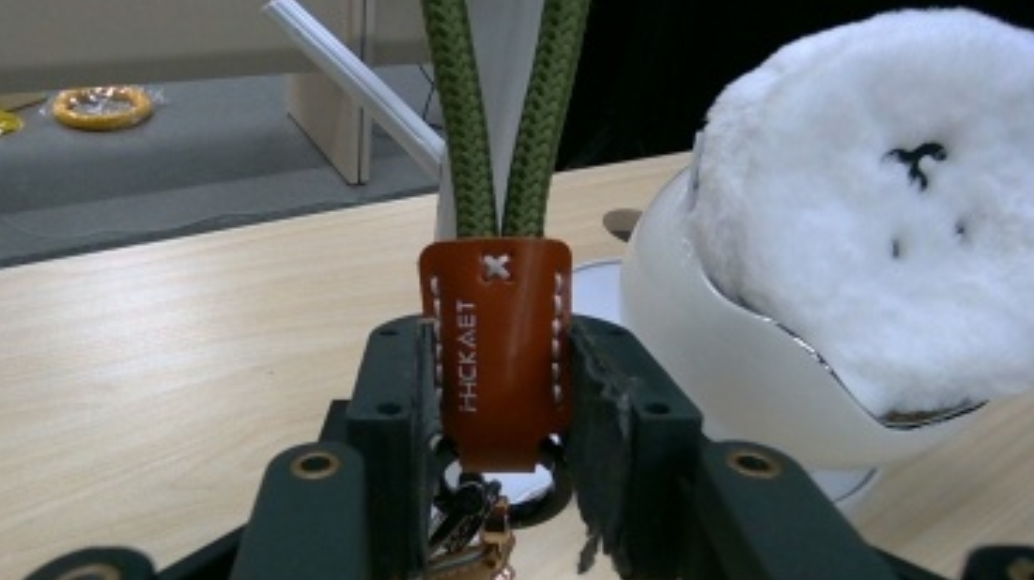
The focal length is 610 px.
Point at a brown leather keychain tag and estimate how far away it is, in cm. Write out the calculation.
Pixel: (494, 280)
Opposite edges: (495, 237), (495, 471)
Span in pixels = 471 - 237 = 234 px
Real span ≈ 3.7 cm
Depth = focal length × real span / span in pixels = 610 × 3.7 / 234 = 9.6 cm
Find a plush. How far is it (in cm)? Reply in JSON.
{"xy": [863, 218], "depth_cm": 19.1}
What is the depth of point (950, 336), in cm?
19.0
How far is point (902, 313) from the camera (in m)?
0.190
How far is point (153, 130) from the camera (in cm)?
170.1
